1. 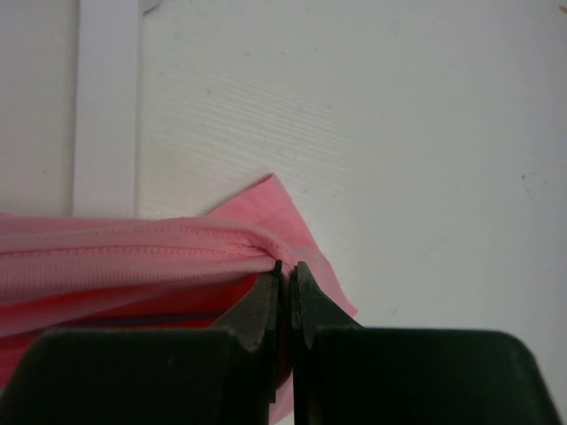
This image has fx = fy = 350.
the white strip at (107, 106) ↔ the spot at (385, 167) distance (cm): 19.6
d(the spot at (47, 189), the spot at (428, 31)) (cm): 32.2
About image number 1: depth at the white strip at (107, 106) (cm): 18.4
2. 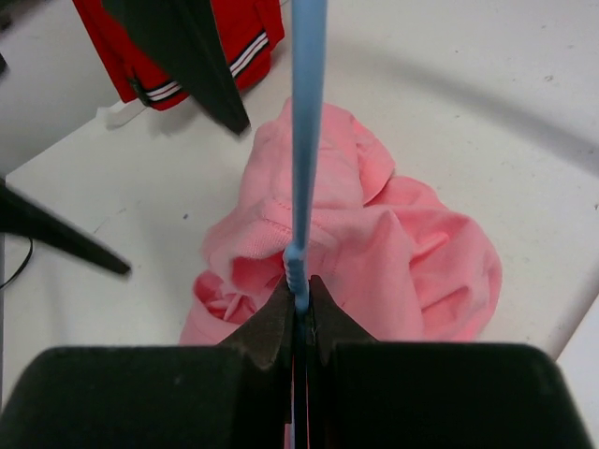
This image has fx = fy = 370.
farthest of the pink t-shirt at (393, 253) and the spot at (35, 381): pink t-shirt at (393, 253)
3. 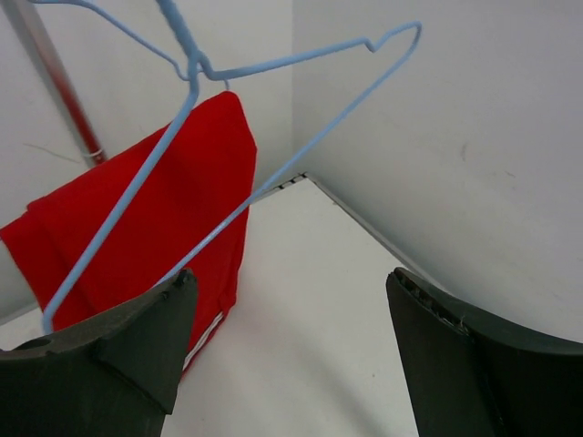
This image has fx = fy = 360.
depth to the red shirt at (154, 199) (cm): 30.6
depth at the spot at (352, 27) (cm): 52.6
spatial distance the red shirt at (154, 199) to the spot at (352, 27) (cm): 40.3
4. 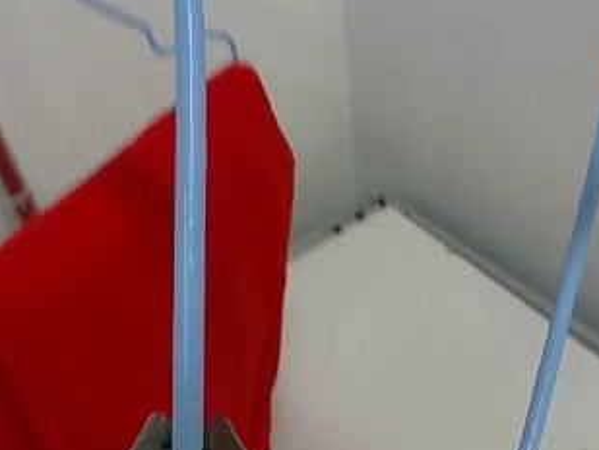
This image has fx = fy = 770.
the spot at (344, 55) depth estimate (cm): 82.5
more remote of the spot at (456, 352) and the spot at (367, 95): spot at (367, 95)
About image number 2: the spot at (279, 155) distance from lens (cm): 18.9
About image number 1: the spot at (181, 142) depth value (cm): 21.5
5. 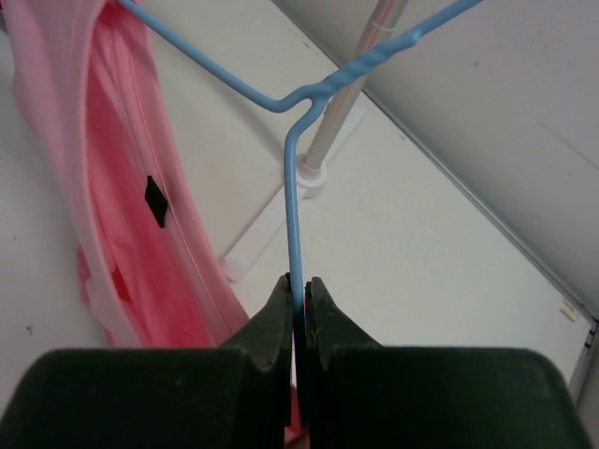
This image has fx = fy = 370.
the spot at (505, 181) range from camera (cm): 62.6
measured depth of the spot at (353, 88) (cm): 35.9
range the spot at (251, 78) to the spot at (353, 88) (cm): 26.4
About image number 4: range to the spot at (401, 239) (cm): 75.7
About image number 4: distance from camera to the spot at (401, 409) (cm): 61.2
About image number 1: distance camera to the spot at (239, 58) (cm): 23.6
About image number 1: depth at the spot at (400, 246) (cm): 27.1
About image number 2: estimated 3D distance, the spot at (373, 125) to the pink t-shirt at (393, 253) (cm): 22.1
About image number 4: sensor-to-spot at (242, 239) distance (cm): 45.3
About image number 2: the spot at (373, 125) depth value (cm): 35.1
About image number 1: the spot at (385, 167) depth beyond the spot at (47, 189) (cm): 9.0
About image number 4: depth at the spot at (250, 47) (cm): 74.9
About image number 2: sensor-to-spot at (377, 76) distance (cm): 39.4
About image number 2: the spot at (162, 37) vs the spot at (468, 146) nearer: spot at (162, 37)
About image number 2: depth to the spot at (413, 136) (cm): 32.6
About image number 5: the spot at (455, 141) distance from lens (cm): 64.3
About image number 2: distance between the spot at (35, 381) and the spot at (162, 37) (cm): 14.4
